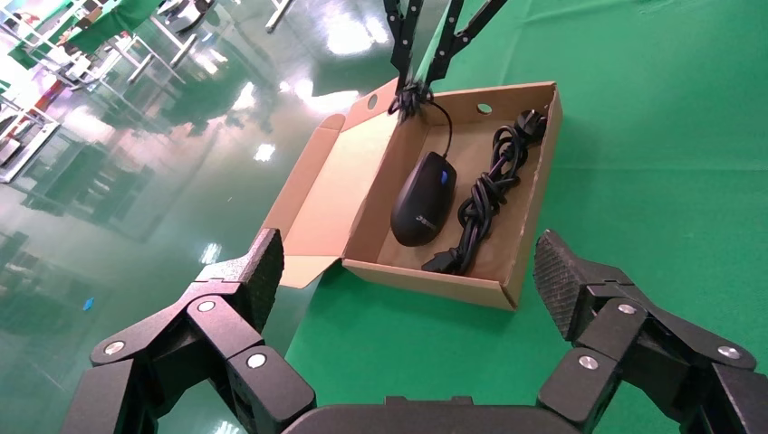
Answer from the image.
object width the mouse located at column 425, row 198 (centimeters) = 6.1
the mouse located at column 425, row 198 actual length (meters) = 0.116
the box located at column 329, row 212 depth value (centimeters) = 57.7
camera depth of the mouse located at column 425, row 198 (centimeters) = 44.2
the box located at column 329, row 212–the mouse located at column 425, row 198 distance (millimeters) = 186
